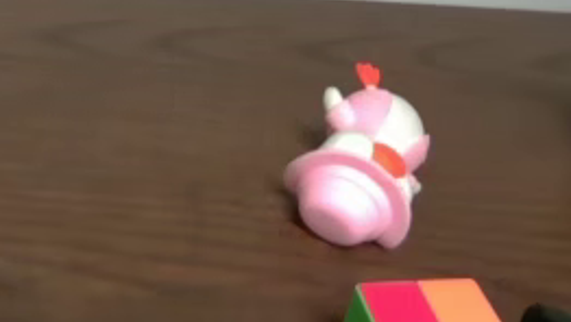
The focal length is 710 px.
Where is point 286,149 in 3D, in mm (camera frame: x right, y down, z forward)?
(-1, -8, 439)

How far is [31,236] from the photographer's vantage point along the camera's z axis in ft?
1.106

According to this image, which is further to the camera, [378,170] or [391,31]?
[391,31]

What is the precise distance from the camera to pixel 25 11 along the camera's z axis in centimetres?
52.2

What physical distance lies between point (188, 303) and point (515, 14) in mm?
472

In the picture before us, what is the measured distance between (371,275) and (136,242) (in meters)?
0.116

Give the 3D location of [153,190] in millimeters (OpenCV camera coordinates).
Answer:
(-72, 16, 382)

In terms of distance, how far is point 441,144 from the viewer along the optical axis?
473 mm

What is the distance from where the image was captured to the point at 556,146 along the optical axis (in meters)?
0.496

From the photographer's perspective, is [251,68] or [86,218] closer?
[86,218]

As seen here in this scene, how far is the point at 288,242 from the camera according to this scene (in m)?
0.370

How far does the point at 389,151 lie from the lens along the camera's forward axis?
14.36 inches

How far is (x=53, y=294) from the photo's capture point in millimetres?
312

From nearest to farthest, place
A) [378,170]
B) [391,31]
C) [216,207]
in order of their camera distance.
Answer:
[378,170], [216,207], [391,31]

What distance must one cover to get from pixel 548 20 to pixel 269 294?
455 mm

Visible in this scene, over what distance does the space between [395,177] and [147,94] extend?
0.179 m

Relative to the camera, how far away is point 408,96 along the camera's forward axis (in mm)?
516

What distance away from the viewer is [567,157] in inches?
19.20

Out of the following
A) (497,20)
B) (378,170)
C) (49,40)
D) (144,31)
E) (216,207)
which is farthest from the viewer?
(497,20)

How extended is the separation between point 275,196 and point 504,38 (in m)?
0.321

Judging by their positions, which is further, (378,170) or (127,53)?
(127,53)

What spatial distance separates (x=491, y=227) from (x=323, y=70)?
173mm

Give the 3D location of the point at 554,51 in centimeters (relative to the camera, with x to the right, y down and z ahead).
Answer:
(21.7, -9.2, 61.8)
